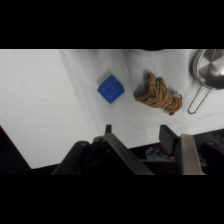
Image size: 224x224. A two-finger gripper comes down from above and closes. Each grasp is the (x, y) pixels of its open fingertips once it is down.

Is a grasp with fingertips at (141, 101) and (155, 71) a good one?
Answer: No

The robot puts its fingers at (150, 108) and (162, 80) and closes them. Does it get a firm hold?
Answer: Yes

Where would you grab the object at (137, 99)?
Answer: [[154, 111], [170, 85]]

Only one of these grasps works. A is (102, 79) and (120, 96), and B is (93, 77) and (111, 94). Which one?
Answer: A

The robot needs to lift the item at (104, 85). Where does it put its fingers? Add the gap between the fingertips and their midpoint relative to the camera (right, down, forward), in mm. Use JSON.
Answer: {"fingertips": [[101, 97], [120, 79]], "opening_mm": 78, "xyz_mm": [-4, -74, 360]}

